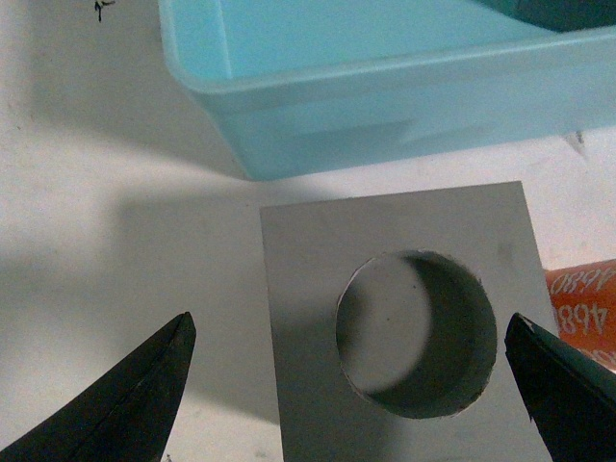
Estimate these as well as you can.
gap between jaw tips and the cube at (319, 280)? (Unit: centimeters)
2.0 centimeters
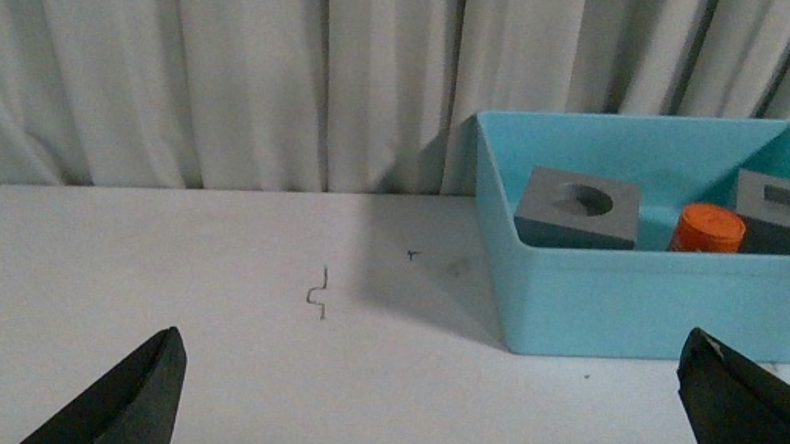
gap between jaw tips and the orange cylinder? (Unit: centimeters)
43.0 centimeters
